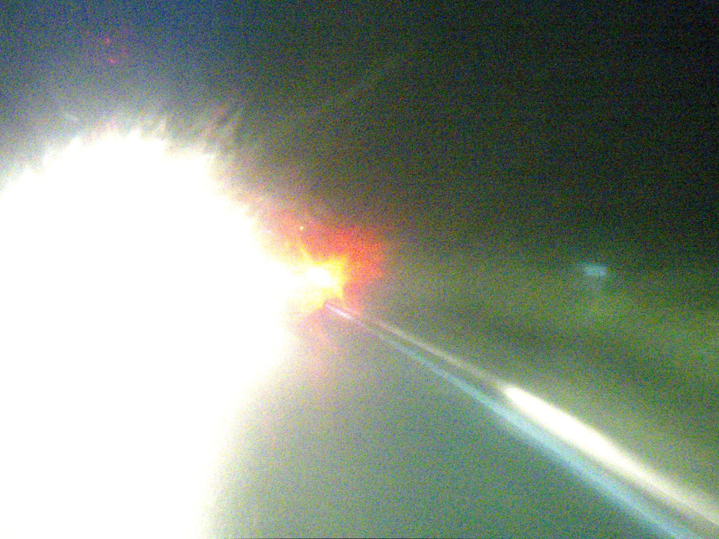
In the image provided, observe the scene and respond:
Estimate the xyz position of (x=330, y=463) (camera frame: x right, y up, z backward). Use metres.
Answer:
(-0.19, -1.32, -10.51)

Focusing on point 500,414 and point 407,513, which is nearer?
point 407,513

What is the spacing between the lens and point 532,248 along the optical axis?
39.2 m

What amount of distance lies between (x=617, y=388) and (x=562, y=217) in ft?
79.9

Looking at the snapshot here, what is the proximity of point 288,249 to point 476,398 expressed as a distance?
868cm

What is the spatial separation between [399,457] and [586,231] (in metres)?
23.4

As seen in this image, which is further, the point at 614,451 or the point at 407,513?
the point at 614,451

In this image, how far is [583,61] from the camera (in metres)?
37.0

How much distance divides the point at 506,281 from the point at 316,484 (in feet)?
74.0

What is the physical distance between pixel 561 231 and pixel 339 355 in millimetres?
12442

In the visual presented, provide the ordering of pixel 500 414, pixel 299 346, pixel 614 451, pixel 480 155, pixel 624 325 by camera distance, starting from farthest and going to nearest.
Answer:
pixel 480 155 > pixel 299 346 > pixel 624 325 > pixel 500 414 > pixel 614 451

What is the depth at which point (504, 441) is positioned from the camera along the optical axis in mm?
11895

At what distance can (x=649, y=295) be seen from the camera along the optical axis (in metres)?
22.1

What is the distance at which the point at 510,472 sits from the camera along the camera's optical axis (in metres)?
10.3

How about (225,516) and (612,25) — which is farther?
(612,25)

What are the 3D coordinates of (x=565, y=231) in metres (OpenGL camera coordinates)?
(4.55, 0.82, -34.00)

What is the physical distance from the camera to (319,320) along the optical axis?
23265 mm

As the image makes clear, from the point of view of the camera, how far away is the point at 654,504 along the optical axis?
884 centimetres

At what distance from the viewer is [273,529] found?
8.04 m

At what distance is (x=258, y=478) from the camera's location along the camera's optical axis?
993 centimetres

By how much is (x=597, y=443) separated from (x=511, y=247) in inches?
1184

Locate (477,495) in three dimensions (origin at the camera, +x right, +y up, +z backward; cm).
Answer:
(71, -136, -931)

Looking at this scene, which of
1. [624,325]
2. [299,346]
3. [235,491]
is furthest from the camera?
[299,346]
